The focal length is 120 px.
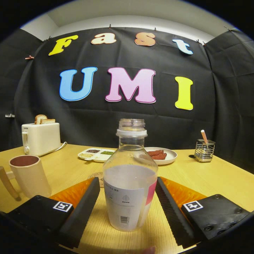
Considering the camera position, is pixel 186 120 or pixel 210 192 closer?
pixel 210 192

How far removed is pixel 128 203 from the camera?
0.098 metres

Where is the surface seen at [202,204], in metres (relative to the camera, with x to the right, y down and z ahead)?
(0.060, 0.070, 0.056)

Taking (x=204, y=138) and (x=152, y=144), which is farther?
(x=152, y=144)

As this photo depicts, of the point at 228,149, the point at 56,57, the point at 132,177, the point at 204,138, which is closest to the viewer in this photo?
the point at 132,177

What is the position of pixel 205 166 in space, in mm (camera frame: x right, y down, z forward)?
(307, 173, 351)

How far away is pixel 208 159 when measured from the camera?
393mm

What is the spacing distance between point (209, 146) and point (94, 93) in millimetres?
745

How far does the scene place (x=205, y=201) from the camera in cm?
5.9

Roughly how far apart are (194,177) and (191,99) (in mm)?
659

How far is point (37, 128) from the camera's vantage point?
1.257ft

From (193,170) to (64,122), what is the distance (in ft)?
2.699

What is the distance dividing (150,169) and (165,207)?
0.052m

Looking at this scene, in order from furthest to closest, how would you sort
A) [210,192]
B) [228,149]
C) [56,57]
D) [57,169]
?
[56,57]
[228,149]
[57,169]
[210,192]

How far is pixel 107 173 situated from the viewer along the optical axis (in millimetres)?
110

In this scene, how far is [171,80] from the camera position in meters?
0.727

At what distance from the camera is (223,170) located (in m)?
0.283

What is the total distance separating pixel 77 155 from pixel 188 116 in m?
0.740

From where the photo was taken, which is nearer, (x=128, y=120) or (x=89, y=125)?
(x=128, y=120)

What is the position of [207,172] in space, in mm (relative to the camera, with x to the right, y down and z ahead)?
(282, 178, 303)

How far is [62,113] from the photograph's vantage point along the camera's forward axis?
739 millimetres

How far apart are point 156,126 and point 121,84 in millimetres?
397

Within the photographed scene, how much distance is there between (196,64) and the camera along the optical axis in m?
0.725
